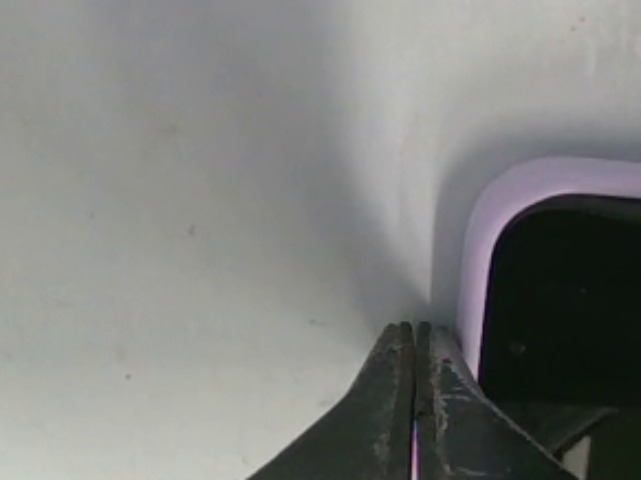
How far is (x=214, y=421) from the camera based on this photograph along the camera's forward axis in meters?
0.162

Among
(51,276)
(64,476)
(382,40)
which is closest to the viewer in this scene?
(382,40)

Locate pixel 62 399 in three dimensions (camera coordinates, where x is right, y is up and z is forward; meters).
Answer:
(-0.046, -0.028, 0.161)

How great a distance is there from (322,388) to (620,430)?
53 mm

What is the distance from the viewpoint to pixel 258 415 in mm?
160

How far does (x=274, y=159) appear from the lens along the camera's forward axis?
0.450ft

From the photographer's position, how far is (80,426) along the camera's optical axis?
0.164 metres

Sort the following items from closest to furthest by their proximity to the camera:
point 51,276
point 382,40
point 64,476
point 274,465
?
point 274,465
point 382,40
point 51,276
point 64,476

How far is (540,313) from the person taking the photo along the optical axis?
13.9 centimetres

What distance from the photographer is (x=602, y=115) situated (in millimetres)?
130

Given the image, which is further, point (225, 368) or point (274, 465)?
point (225, 368)

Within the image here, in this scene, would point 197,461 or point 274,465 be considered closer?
point 274,465

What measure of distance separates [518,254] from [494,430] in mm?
46

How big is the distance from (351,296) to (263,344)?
0.018 m

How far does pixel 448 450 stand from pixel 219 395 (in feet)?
0.246

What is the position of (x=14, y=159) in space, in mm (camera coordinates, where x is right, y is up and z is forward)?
(-47, 13, 140)

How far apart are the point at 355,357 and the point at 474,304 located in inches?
0.98

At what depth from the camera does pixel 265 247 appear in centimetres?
14.4

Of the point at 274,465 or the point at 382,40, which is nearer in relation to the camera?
the point at 274,465

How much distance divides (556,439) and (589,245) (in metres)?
0.037

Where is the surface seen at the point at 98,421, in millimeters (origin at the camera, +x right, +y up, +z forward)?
(-40, -33, 163)

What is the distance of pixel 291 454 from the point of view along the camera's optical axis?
93 mm

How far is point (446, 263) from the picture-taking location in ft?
0.472
